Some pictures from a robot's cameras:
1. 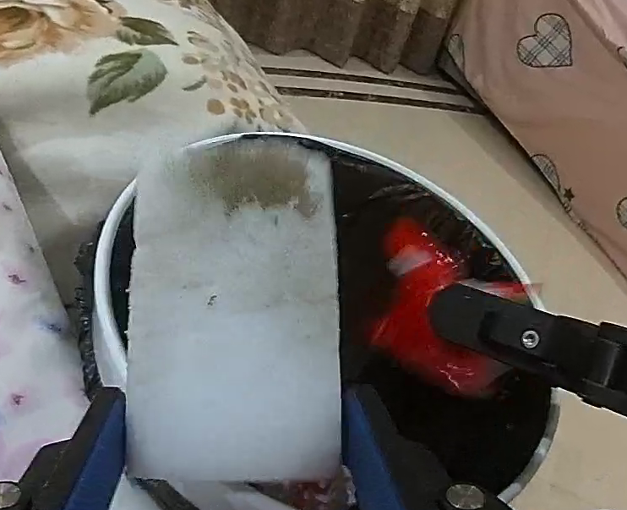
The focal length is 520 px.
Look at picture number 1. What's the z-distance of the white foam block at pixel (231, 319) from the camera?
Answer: 11.0 cm
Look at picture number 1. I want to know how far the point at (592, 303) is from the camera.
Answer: 120.2 cm
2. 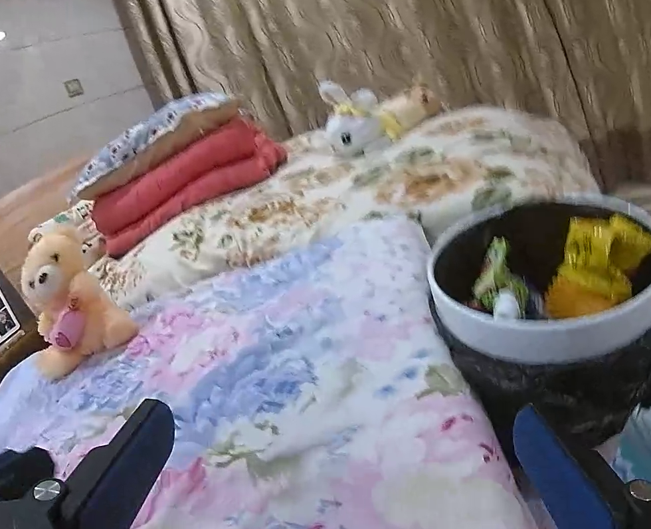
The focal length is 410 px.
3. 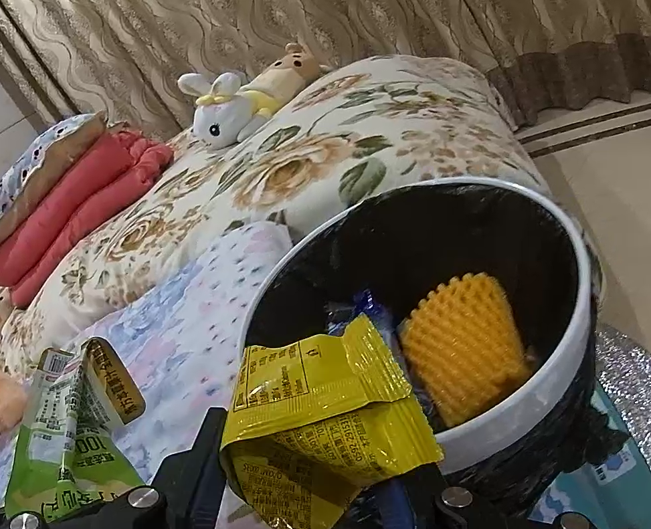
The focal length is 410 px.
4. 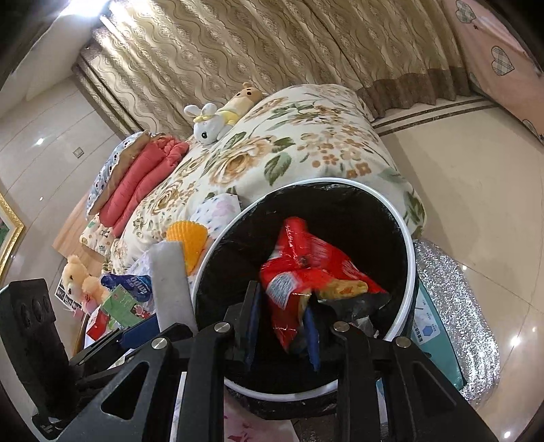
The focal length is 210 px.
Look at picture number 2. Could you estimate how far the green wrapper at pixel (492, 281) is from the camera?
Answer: 30.7 cm
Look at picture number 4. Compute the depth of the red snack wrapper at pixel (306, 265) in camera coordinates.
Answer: 12.5 cm
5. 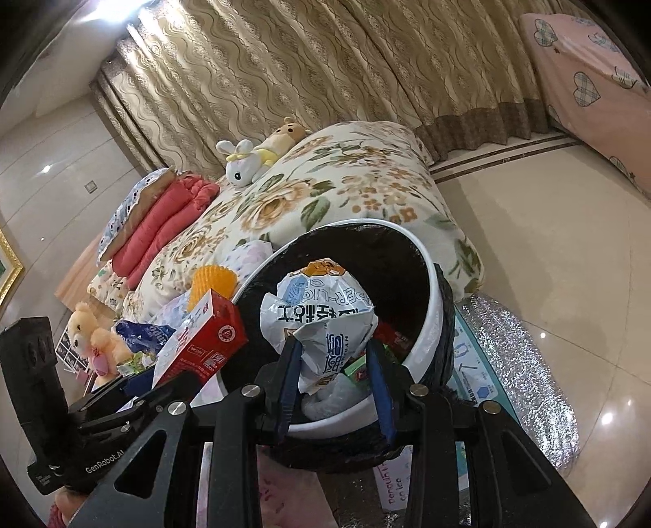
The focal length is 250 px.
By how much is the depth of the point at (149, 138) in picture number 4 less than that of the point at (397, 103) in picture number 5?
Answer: 29.0 cm
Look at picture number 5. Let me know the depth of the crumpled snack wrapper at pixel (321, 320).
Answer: 12.2 cm
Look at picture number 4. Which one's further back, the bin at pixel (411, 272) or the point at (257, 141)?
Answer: The point at (257, 141)
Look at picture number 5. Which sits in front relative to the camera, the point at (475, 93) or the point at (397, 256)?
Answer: The point at (397, 256)
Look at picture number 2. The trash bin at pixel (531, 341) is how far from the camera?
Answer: 22.2 cm
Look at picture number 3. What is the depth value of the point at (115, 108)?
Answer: 156.1 cm
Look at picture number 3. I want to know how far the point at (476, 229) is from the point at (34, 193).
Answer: 106.9 cm
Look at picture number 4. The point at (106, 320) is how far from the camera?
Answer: 32.6 cm
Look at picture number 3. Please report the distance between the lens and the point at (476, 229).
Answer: 27.4 cm
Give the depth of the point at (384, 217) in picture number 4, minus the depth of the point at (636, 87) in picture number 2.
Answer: -99.0 cm
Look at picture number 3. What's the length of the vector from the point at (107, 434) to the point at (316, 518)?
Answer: 13.3 cm
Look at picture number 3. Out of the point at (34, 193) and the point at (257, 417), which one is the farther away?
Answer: The point at (34, 193)
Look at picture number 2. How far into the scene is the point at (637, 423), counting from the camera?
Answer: 33.5 cm
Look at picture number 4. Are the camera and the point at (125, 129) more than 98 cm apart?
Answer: Yes
